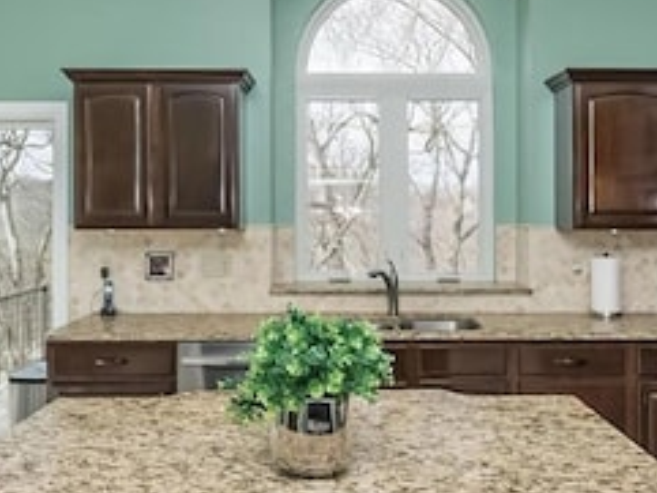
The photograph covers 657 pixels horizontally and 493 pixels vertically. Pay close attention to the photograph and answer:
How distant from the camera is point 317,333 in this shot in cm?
160

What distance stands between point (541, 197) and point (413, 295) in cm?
94

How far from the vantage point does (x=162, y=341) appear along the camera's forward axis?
12.6ft

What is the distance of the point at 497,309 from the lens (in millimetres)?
4656

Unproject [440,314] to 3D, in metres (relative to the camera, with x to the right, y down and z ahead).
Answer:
(0.64, 0.39, 4.60)

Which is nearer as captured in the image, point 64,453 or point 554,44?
point 64,453

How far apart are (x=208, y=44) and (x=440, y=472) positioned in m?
3.44

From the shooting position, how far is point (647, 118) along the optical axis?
4.22m

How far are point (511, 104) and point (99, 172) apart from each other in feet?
8.05

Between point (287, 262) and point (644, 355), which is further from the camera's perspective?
point (287, 262)

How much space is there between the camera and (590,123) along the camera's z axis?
4240 millimetres

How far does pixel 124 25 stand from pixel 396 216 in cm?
196

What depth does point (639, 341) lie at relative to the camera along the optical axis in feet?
12.9

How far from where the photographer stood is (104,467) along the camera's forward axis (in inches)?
67.7

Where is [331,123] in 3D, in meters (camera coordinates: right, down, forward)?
(0.01, -0.75, 4.87)

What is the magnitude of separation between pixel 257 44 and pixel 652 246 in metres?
2.56

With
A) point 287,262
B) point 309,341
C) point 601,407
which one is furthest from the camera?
point 287,262

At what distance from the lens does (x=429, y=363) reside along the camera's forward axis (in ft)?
12.8

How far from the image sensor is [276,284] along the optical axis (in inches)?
182

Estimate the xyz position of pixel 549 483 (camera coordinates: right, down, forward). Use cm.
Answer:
(44, 47, 161)

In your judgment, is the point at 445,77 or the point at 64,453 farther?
the point at 445,77

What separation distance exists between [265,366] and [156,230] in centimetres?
290

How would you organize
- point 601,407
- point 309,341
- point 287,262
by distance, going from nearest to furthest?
point 309,341
point 601,407
point 287,262
